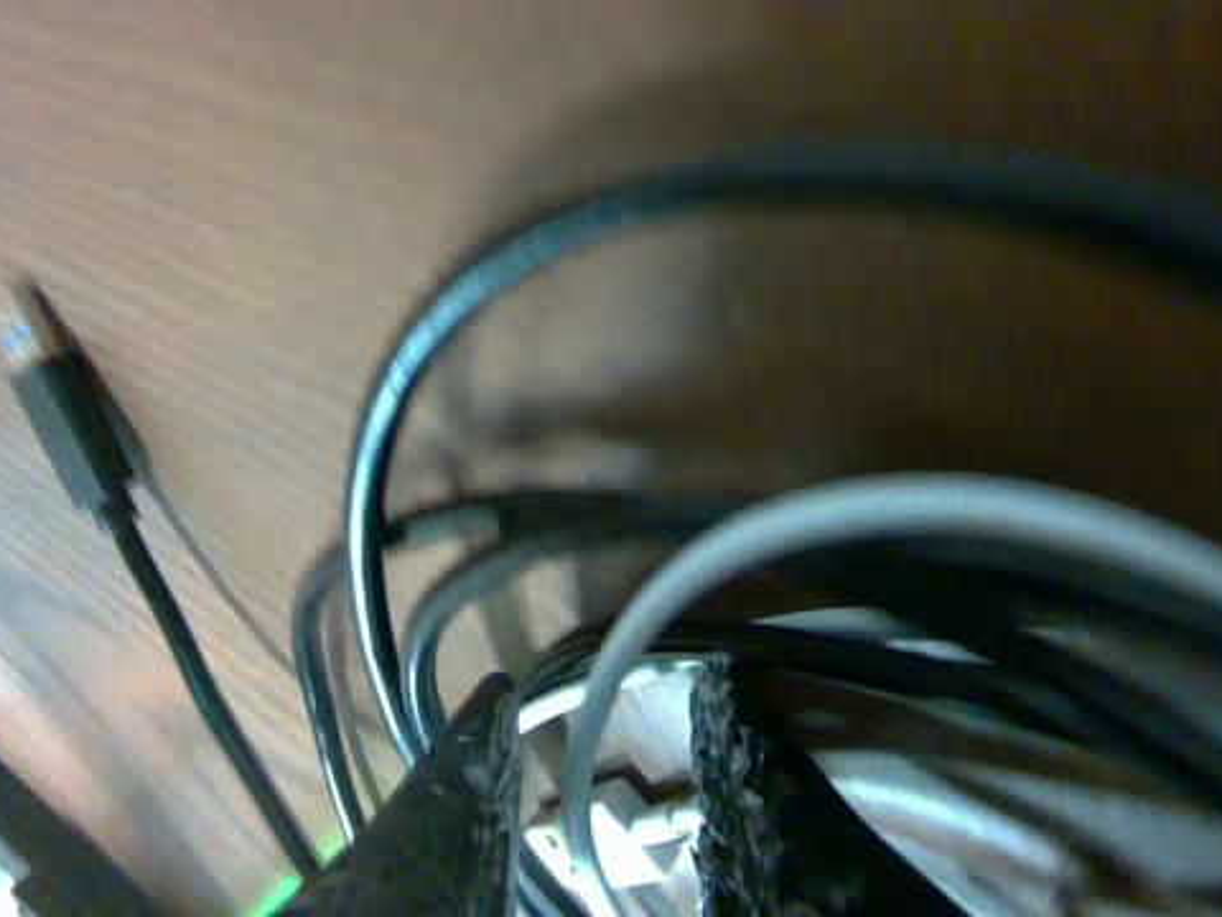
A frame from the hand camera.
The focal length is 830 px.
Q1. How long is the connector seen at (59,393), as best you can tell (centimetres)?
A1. 5 cm.

